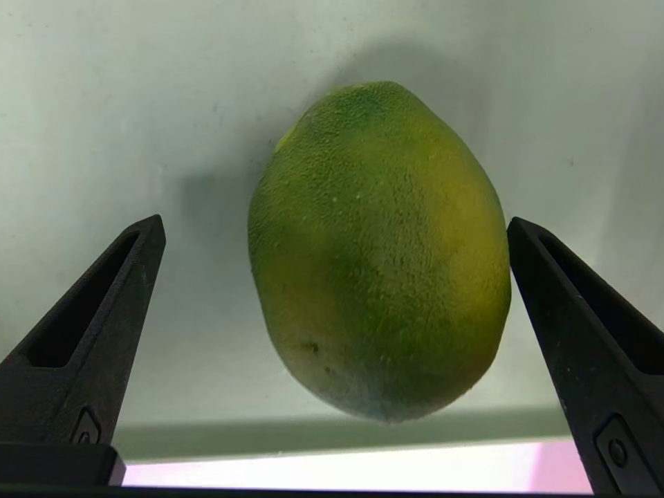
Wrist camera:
<question>Give me the depth of point (557,133). Measure in centimeters.</question>
<answer>15.0</answer>
<question>Tell me whether point (517,300) is closer to the camera than the food near (377,252).</question>
<answer>No</answer>
<question>How far is point (73,375) from me, looking through this camera (centimeters)?</question>
<answer>6.8</answer>
<question>What's the depth of point (285,244) in this frame (centimeters)?</question>
<answer>9.2</answer>
<question>What's the distance to point (131,261) from the camera position (centimeters)?</question>
<answer>9.4</answer>
<question>How far into the scene is point (564,270), counting from the camera (centimeters)?</question>
<answer>10.1</answer>
<question>Give me the range from the camera to point (106,54). Measure in centimeters.</question>
<answer>11.9</answer>
